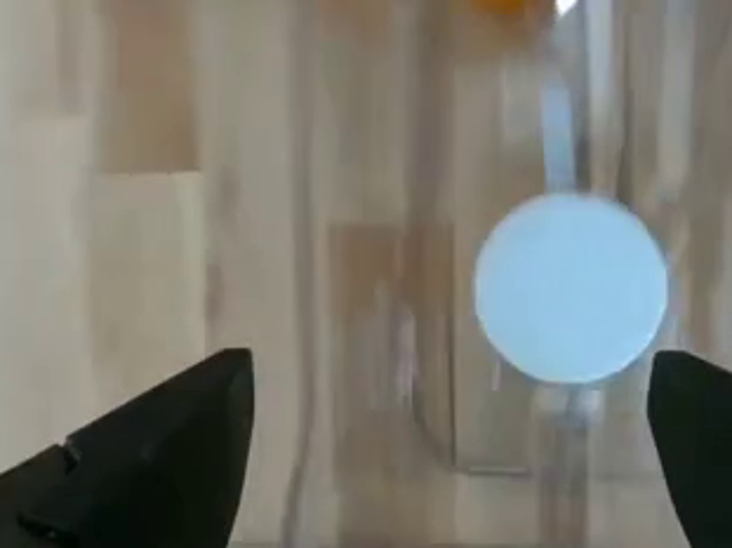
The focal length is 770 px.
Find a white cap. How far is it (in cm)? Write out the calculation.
Location: (573, 281)
Opposite edges: (474, 288), (667, 288)
Apparent span = 667 - 474 = 193 px
True span: about 4.3 cm
Distance from the camera = focal length * true span / apparent span = 770 * 4.3 / 193 = 17.2 cm
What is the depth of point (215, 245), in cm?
26.1
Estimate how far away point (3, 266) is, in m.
0.272
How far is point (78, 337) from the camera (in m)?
0.271
